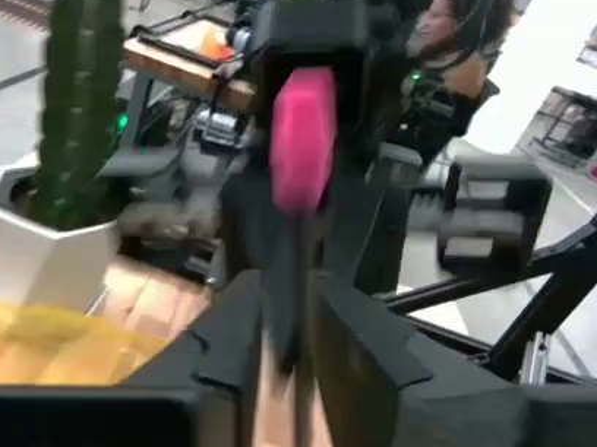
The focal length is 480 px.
[request] How far away is the white pot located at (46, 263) from the hand's fingertips?
(A) 687 millimetres (B) 367 millimetres (C) 2412 millimetres (D) 1287 millimetres
[reply] (B)
